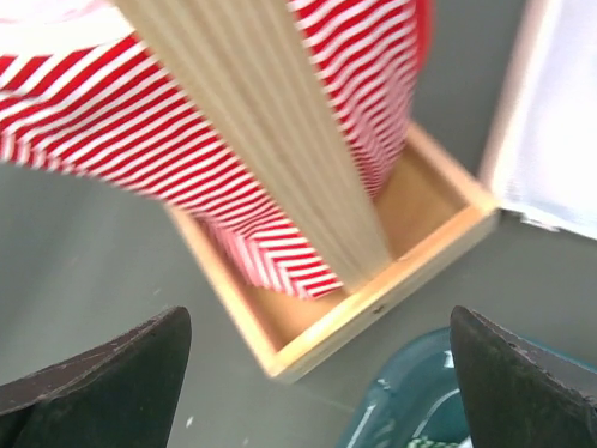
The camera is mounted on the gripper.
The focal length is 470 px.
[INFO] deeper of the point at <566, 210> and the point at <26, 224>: the point at <26, 224>
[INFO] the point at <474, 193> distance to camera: 382 millimeters
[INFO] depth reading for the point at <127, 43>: 245 millimeters
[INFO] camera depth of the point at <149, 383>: 114 millimeters
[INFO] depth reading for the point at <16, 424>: 67 millimeters
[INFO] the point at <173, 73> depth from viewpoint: 158 millimeters
